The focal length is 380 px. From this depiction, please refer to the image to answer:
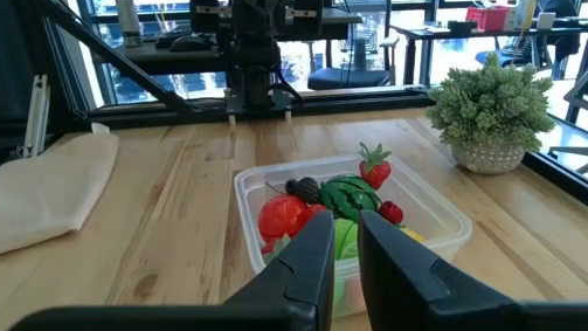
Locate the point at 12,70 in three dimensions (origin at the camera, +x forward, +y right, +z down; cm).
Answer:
(85.2, -62.3, -21.0)

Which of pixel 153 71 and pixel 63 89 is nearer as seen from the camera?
pixel 63 89

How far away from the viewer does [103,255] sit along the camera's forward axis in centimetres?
40.6

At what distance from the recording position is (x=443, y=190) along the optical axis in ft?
1.626

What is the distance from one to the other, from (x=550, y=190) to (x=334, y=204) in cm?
31.7

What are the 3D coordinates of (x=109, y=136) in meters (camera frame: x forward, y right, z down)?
(0.671, -0.323, -0.051)

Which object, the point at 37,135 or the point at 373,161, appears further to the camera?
the point at 37,135

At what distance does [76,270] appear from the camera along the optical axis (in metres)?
0.386

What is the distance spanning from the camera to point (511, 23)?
2324mm

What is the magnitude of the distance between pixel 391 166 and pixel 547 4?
339.2 centimetres

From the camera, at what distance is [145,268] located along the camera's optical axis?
0.385 metres

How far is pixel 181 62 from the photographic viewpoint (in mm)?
1118

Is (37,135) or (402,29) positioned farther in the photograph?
(402,29)

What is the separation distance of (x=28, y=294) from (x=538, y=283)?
0.468 meters

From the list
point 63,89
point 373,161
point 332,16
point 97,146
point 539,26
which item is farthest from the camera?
point 539,26

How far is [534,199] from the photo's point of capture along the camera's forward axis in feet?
1.512

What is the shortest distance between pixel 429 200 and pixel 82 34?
0.629 m

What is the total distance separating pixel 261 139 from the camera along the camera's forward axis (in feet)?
2.318

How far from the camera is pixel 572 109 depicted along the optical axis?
2778 millimetres

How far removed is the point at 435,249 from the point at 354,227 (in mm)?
80

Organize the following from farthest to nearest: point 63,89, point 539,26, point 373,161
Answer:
point 539,26 → point 63,89 → point 373,161

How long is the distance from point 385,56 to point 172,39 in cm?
193.3

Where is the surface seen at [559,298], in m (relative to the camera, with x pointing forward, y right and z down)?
(0.314, 0.228, 0.115)
